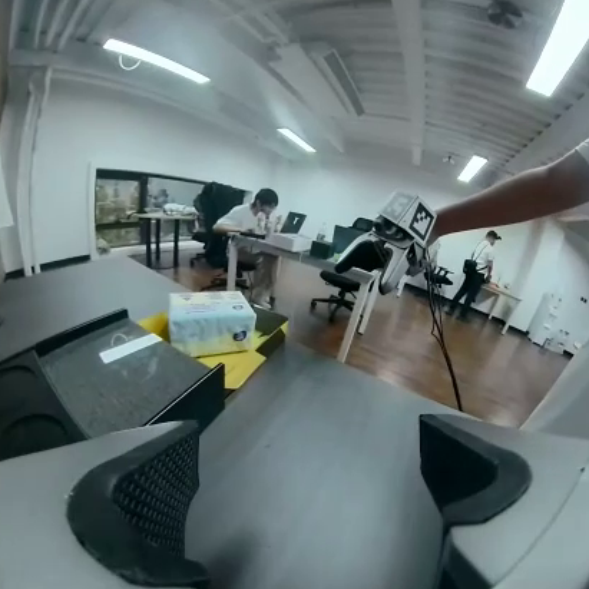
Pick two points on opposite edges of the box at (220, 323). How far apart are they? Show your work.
True size ≈ 13.2 cm
Endpoints: (170, 325), (255, 322)
Size in pixels = √((255 - 170)² + (325 - 322)²) = 85 px
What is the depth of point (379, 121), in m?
2.61
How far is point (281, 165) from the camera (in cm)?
428.6
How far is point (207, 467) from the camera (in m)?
0.19
